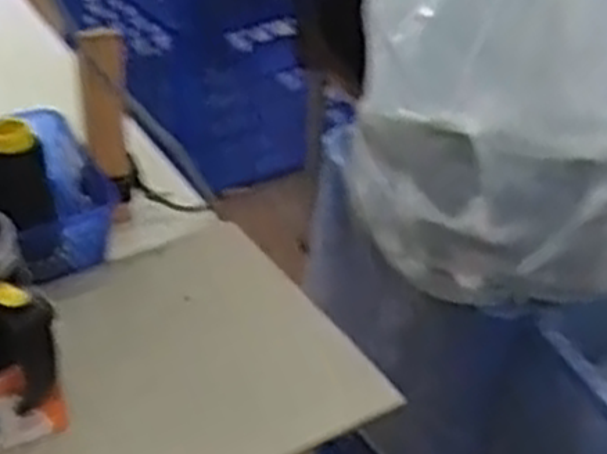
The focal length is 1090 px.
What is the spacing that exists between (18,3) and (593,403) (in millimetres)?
752

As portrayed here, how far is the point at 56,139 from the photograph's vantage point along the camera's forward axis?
94.5 centimetres

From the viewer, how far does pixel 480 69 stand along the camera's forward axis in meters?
1.038

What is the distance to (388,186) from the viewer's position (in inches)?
45.60

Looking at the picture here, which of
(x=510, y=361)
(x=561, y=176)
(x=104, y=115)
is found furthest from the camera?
(x=510, y=361)

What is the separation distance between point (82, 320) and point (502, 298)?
18.34 inches

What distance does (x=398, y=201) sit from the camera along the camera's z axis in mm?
1139

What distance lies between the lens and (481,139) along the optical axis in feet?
3.272

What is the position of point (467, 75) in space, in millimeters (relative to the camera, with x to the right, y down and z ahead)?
(158, -146, 1039)

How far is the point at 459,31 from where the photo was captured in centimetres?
102.8

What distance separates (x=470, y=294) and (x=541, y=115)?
196mm

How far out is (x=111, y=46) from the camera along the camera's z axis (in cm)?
85.3

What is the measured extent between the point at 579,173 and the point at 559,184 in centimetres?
2.5

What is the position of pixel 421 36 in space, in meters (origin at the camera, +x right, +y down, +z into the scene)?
(0.114, -0.183, 1.036)

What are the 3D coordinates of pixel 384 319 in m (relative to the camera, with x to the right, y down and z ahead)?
(0.096, 0.108, 1.276)

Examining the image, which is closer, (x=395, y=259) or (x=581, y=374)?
(x=581, y=374)

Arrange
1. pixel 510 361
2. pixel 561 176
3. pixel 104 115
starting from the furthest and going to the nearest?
pixel 510 361 > pixel 561 176 > pixel 104 115

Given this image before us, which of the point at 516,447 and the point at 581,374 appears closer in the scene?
the point at 581,374

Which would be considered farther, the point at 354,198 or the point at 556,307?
the point at 354,198

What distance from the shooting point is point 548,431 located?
111.6 centimetres

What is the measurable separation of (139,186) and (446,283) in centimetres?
35.4

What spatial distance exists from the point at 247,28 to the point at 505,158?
1348mm

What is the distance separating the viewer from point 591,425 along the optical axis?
3.464 feet
